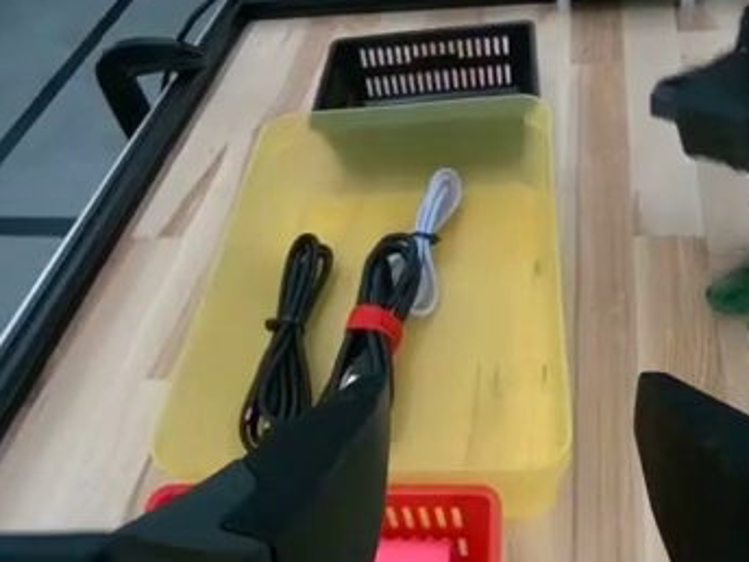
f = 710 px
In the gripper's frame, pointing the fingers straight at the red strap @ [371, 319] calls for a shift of 5.6 cm to the left and 9.2 cm down.
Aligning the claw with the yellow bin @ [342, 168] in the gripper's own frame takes 9.2 cm to the left and 3.9 cm down.
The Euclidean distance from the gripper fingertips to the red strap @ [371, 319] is 27.5 cm.
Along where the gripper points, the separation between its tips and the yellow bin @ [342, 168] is 40.2 cm.
